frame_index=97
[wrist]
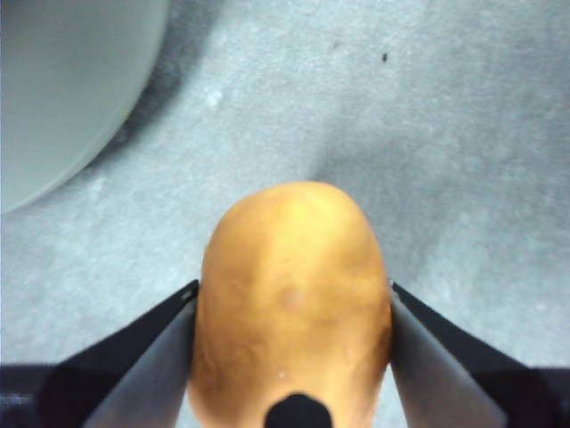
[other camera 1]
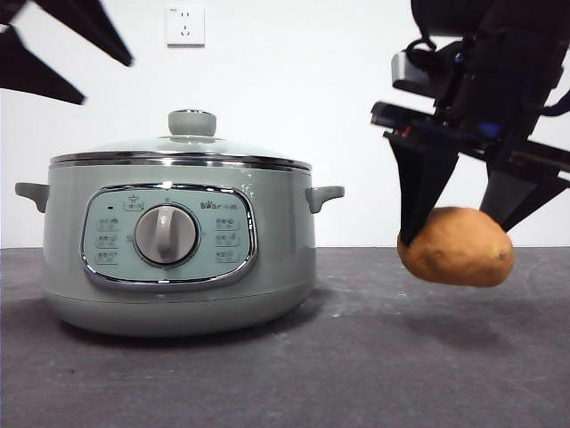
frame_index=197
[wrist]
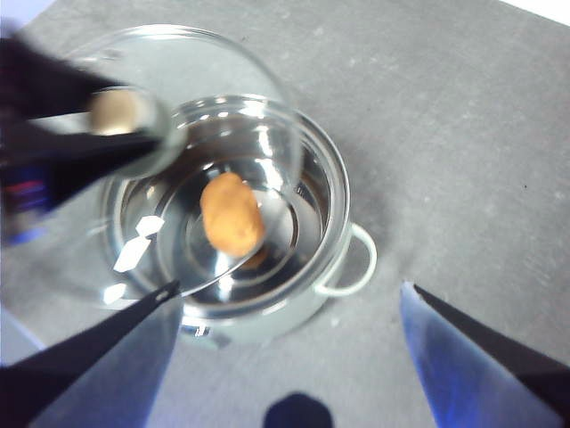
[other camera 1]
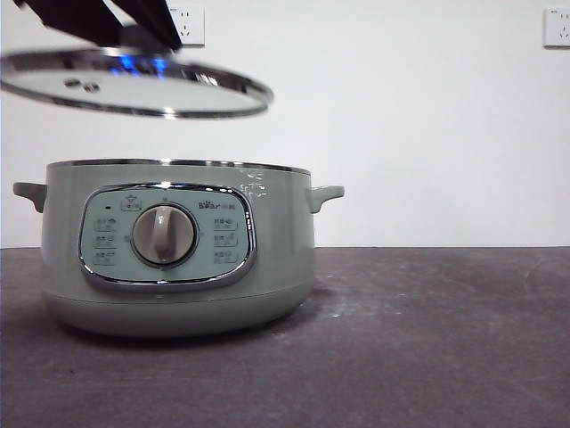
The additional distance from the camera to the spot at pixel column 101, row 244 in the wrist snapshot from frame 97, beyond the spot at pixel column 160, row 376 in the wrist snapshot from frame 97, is 5 in.
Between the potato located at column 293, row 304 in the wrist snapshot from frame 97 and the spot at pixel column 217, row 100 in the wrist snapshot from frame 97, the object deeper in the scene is the spot at pixel column 217, row 100 in the wrist snapshot from frame 97.
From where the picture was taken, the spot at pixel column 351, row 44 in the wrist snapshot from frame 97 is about 8 in away.
